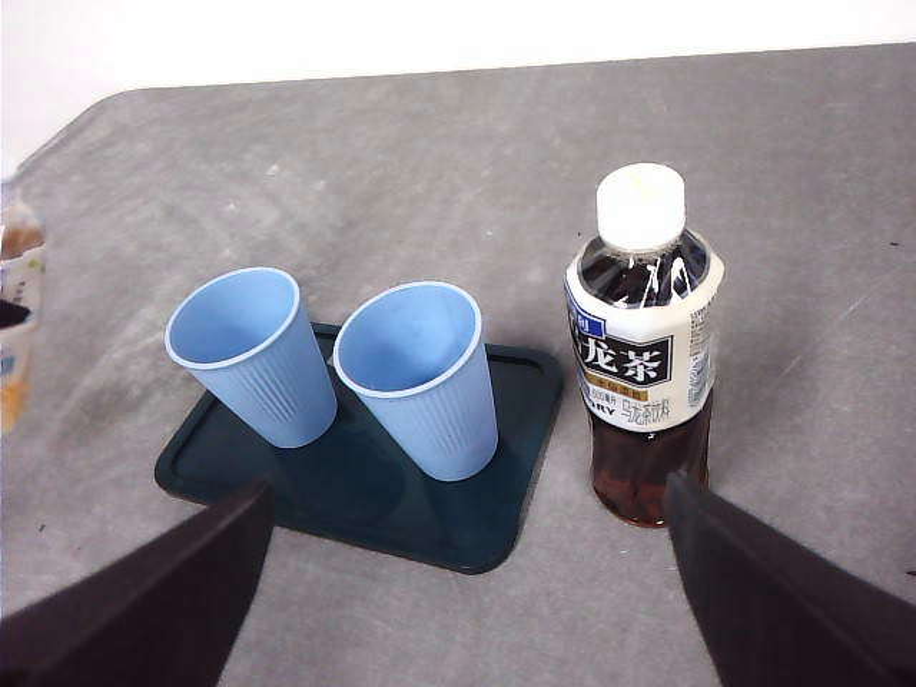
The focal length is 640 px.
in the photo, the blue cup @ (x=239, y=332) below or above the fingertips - Above.
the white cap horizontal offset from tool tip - 6.0 cm to the right.
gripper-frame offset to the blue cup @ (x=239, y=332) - 15.2 cm to the left, then 7.7 cm down, then 29.5 cm forward.
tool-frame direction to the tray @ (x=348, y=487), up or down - Down.
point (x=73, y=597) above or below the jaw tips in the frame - Below.
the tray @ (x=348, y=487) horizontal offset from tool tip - 7.7 cm to the left.
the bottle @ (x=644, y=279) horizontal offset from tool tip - 6.4 cm to the right.
